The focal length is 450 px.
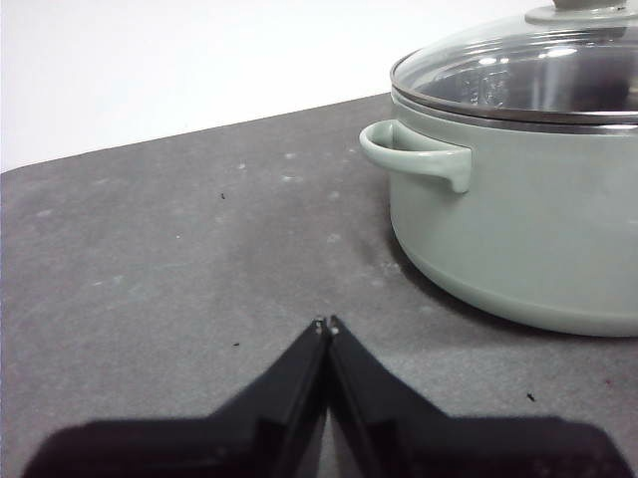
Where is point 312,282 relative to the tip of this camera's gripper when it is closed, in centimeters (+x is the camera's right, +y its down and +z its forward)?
(-1.2, 0.4, 23.1)

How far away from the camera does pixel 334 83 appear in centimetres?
77.8

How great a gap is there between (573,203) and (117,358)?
0.292 meters

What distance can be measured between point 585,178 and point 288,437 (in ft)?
0.612

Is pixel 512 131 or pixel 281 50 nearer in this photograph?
pixel 512 131

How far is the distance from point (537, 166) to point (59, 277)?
1.309 feet

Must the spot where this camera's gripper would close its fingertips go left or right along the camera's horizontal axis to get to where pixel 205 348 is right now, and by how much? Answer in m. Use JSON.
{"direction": "left", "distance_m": 0.083}

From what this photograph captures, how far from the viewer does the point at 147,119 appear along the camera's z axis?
73.7 cm

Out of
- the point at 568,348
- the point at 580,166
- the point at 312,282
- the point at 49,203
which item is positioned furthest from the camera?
the point at 49,203

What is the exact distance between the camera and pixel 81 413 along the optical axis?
274 mm

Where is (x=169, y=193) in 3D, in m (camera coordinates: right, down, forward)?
(-0.187, -0.055, 0.541)

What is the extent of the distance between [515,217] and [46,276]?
400 mm

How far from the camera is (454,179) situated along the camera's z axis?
236mm

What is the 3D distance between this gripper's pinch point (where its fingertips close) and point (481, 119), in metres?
0.151

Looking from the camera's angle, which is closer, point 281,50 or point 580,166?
point 580,166

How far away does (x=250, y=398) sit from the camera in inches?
3.35

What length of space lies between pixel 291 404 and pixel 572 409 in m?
0.208

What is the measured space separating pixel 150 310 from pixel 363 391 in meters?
0.302

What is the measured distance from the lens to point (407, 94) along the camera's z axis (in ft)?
0.870

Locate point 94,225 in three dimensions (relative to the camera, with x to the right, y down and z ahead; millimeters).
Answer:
(-253, -16, 496)

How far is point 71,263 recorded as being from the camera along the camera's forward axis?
429 millimetres

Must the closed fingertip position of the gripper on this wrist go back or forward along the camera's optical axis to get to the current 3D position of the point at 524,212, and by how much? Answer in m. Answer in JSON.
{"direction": "forward", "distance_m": 0.101}

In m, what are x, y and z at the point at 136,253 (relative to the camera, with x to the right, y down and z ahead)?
(-0.180, 0.013, 0.430)

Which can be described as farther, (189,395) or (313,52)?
(313,52)

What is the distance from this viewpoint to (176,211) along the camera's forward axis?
19.57 inches

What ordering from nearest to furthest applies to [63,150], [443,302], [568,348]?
[568,348], [443,302], [63,150]

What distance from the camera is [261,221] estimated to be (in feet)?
1.476
